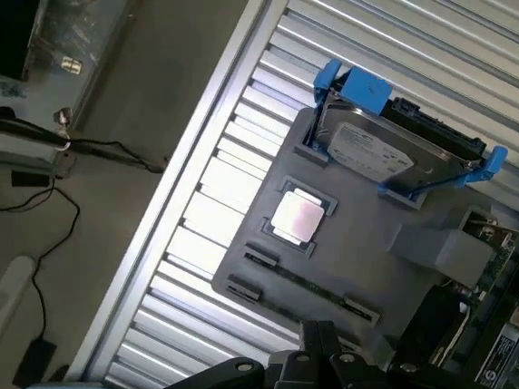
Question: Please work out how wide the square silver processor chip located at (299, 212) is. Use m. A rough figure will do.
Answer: 0.04

